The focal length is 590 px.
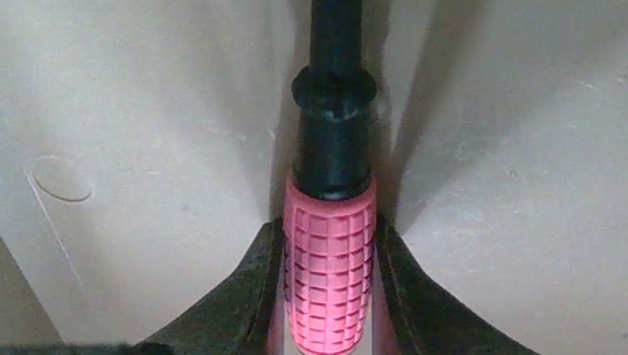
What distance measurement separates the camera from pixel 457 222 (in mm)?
143

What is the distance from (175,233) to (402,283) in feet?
0.257

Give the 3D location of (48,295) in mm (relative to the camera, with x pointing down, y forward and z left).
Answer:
(36, 182, 81)

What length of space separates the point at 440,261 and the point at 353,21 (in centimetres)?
7.4

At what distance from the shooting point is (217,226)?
0.155 meters

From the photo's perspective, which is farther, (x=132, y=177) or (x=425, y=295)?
(x=132, y=177)

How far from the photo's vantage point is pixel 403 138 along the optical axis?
128 mm

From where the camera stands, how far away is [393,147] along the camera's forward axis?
0.428 feet

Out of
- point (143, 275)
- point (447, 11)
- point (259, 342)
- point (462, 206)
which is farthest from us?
point (143, 275)

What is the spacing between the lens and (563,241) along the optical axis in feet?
0.465

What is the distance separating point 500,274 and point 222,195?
0.075 m

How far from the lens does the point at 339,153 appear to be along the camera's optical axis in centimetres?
11.6

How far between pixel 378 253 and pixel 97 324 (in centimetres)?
11.1

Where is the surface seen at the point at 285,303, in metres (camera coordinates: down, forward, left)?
(0.020, 0.093, 0.004)

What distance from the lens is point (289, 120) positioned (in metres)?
0.130

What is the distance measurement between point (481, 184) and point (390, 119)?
0.027 metres

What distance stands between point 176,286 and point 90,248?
0.026 m

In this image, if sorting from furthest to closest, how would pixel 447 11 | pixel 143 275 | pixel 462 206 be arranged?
pixel 143 275 → pixel 462 206 → pixel 447 11

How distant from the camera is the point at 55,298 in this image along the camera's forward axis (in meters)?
0.183

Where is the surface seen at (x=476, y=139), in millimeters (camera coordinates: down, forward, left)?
(-8, 126, -35)

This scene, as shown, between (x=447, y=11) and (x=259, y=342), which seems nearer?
(x=259, y=342)

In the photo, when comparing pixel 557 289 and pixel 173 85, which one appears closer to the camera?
pixel 173 85

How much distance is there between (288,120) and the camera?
0.130 m
